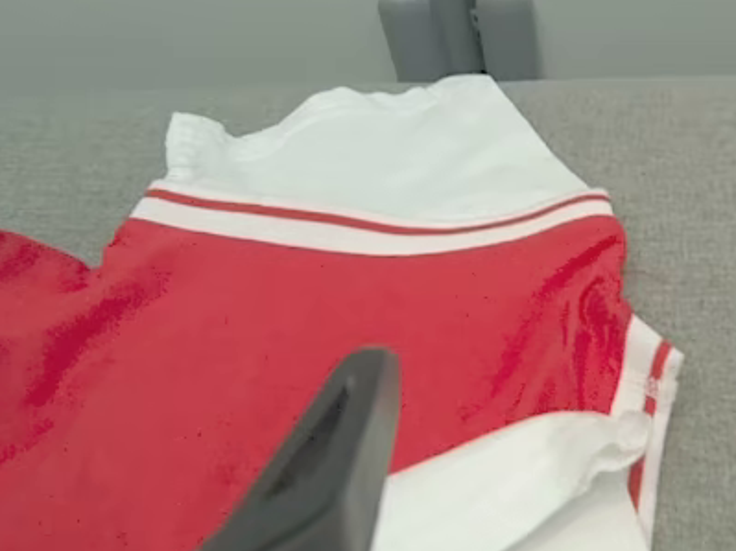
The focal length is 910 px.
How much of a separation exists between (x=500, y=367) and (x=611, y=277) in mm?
43

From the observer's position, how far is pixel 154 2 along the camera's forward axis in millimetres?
720

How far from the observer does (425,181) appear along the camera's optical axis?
1.081 ft

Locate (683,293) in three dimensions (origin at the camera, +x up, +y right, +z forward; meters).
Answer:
(-0.005, 0.094, 0.262)

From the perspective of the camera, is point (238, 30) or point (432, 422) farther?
point (238, 30)

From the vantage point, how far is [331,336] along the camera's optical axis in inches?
10.71

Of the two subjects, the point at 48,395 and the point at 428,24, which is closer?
the point at 48,395

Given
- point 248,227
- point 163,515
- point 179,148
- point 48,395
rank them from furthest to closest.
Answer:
point 179,148, point 248,227, point 48,395, point 163,515

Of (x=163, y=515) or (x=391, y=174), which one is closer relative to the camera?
(x=163, y=515)

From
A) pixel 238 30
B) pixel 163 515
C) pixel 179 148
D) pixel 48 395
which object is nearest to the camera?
pixel 163 515

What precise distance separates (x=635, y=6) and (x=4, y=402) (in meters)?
0.48

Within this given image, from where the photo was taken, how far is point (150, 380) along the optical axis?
277mm

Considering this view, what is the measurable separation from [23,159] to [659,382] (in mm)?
286

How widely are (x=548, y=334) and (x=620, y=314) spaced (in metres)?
0.02

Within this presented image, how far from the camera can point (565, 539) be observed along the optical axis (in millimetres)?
210

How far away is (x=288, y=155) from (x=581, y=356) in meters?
0.15

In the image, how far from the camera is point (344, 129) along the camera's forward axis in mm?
358

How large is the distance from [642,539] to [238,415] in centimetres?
11.6

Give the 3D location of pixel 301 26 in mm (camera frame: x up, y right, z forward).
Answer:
(182, -45, 702)

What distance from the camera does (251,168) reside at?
0.34 metres

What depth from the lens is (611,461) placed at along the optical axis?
0.22m

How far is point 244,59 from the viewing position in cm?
73.7

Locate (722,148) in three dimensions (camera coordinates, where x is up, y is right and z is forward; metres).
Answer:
(0.047, 0.125, 0.309)
